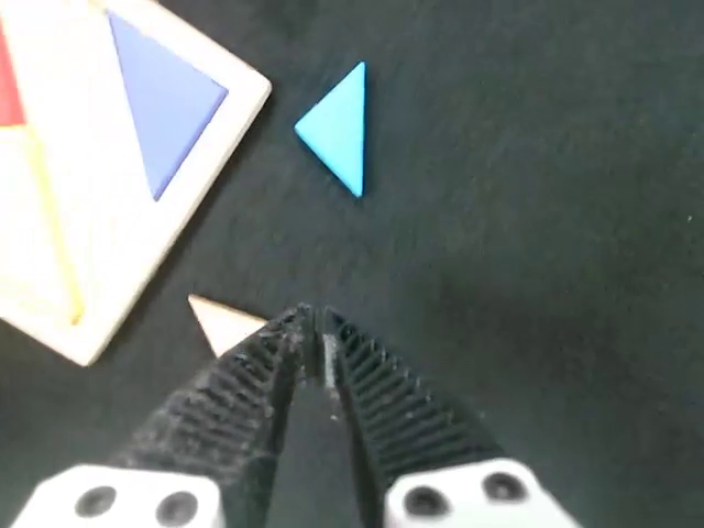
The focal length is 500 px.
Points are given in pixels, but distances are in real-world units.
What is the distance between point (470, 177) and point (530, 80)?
0.145ft

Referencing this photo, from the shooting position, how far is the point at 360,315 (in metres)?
0.192

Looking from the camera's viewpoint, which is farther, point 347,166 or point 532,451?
point 532,451

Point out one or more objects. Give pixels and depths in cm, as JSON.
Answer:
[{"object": "light blue triangle", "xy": [342, 125], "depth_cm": 18.0}, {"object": "small pale triangle", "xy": [226, 323], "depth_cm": 18.4}]

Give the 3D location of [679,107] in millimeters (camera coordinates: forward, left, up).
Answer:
(201, -134, 60)

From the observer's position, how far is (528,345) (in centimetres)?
20.0

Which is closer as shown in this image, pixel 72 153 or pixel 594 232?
pixel 72 153

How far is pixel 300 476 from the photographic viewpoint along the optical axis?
193mm

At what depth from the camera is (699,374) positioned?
0.681 ft

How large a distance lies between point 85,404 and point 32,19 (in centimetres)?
13.7

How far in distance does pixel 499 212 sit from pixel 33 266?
0.171m

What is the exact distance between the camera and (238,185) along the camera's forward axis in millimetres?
185

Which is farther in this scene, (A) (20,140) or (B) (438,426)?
(A) (20,140)

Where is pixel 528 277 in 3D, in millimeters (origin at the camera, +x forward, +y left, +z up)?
(198, -72, -8)

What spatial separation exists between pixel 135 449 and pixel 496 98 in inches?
6.72

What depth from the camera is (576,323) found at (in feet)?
0.660

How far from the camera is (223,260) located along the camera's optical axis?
186 mm

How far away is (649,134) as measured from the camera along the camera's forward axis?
0.200 m
